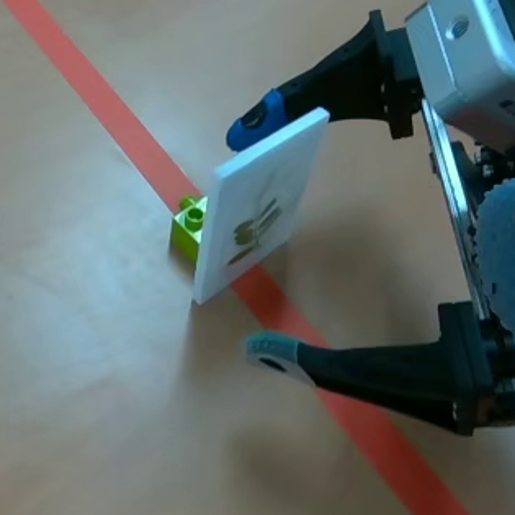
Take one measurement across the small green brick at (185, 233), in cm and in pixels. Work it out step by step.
Physical span ≈ 2.8 cm
Endpoints: (182, 255), (192, 197)
Span in pixels = √((192 - 182)² + (255 - 197)²) = 59 px
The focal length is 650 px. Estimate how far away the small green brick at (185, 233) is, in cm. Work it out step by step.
Distance = focal length × physical span / span in pixels = 650 × 2.8 / 59 = 30.8 cm
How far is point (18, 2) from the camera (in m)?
0.40
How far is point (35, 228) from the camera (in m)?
0.31
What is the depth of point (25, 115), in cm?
35.0
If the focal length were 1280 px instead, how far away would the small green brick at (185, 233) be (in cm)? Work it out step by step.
Distance = focal length × physical span / span in pixels = 1280 × 2.8 / 59 = 60.7 cm
